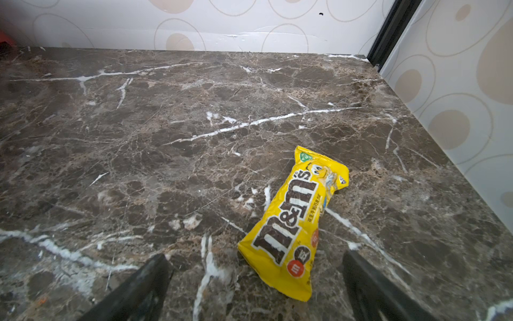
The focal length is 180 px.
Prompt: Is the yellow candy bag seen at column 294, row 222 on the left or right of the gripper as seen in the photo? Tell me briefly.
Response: Right for the yellow candy bag seen at column 294, row 222.

